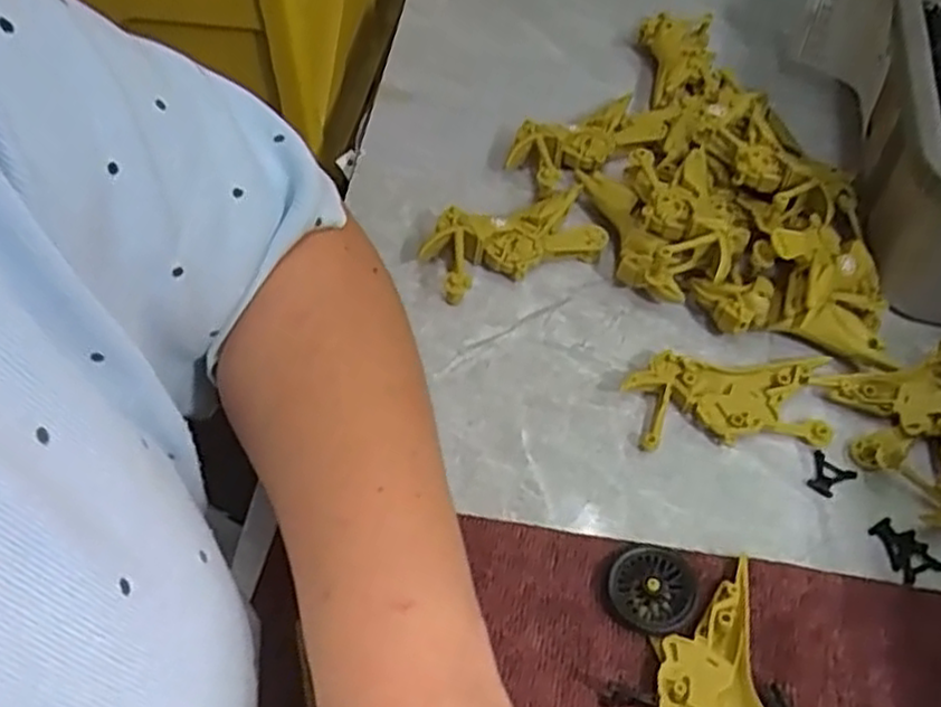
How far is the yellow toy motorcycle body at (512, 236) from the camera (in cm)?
45.8
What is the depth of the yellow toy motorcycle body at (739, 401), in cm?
40.6
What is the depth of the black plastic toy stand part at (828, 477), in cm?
38.7
